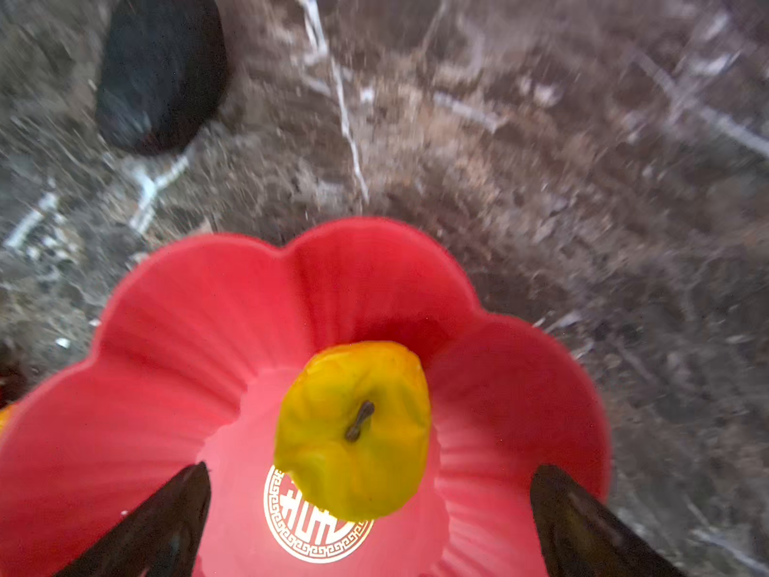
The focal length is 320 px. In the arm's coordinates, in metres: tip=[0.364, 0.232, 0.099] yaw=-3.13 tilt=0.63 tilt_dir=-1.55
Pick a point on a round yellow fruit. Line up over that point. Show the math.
Round yellow fruit: at (353, 415)
Spot straight below the gripper: (364, 460)
Gap right in the picture ≈ -0.004 m
Gap up in the picture ≈ 0.014 m
Picture right, in the arm's axes = (cos(yaw), sin(yaw)) = (cos(-3.13), sin(-3.13)) = (-1.000, -0.012)
Picture up, in the arm's axes = (-sin(yaw), cos(yaw)) = (0.012, -1.000)
Move = gap right × picture right + gap up × picture up = -0.004 × (-1.000, -0.012) + 0.014 × (0.012, -1.000) = (0.004, -0.014) m
Goal = tip + move = (0.364, 0.232) + (0.004, -0.014) = (0.368, 0.218) m
Length of the move = √(0.004² + (-0.014)²) = 0.015 m
Lined up before the move (within 0.02 m)? 0.015 < 0.02, so yes
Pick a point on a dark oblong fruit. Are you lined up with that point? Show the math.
Dark oblong fruit: at (165, 58)
Spot straight below the gripper: (364, 460)
Gap right in the picture ≈ -0.100 m
Gap up in the picture ≈ 0.171 m
Picture right, in the arm's axes = (cos(yaw), sin(yaw)) = (cos(-3.13), sin(-3.13)) = (-1.000, -0.012)
Picture up, in the arm's axes = (-sin(yaw), cos(yaw)) = (0.012, -1.000)
Move = gap right × picture right + gap up × picture up = -0.100 × (-1.000, -0.012) + 0.171 × (0.012, -1.000) = (0.102, -0.170) m
Goal = tip + move = (0.364, 0.232) + (0.102, -0.170) = (0.466, 0.062) m
Length of the move = √(0.102² + (-0.170)²) = 0.198 m
Lined up (within 0.02 m)? 0.198 ≥ 0.02, so no
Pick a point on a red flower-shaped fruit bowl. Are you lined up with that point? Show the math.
Red flower-shaped fruit bowl: at (219, 319)
Spot straight below the gripper: (364, 460)
Gap right in the picture ≈ -0.069 m
Gap up in the picture ≈ 0.049 m
Picture right, in the arm's axes = (cos(yaw), sin(yaw)) = (cos(-3.13), sin(-3.13)) = (-1.000, -0.012)
Picture up, in the arm's axes = (-sin(yaw), cos(yaw)) = (0.012, -1.000)
Move = gap right × picture right + gap up × picture up = -0.069 × (-1.000, -0.012) + 0.049 × (0.012, -1.000) = (0.070, -0.048) m
Goal = tip + move = (0.364, 0.232) + (0.070, -0.048) = (0.434, 0.184) m
Length of the move = √(0.070² + (-0.048)²) = 0.085 m
Lined up (within 0.02 m)? 0.085 ≥ 0.02, so no
